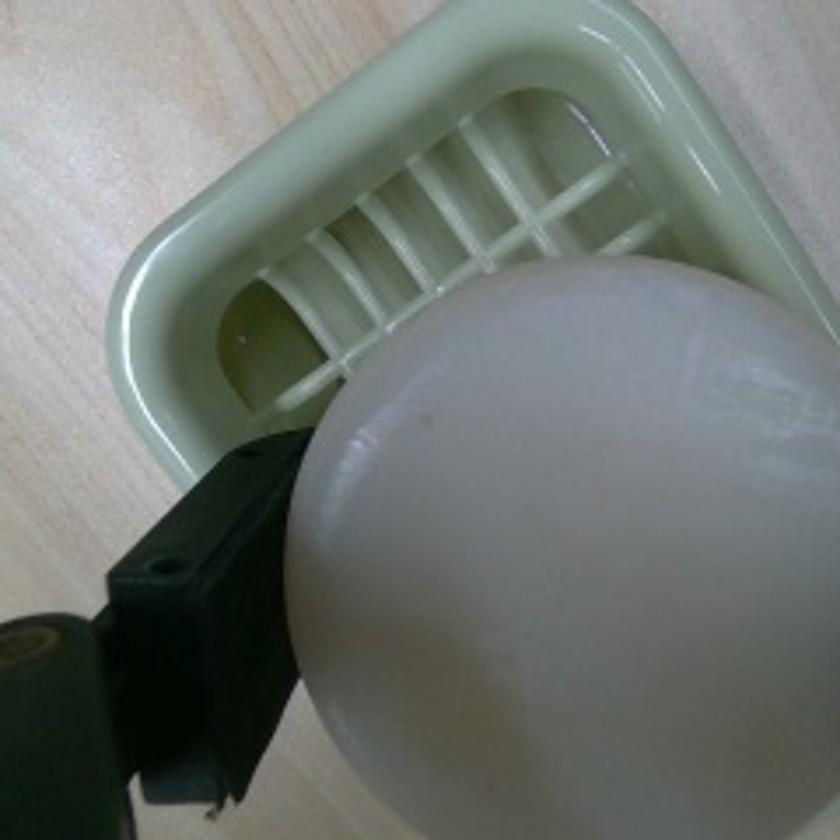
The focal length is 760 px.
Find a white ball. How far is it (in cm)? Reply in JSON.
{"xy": [607, 537], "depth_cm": 7.2}
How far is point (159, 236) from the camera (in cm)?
9.7
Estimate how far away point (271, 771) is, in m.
0.147
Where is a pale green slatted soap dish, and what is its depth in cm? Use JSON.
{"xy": [519, 145], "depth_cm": 10.7}
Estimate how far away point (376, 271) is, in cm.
11.1
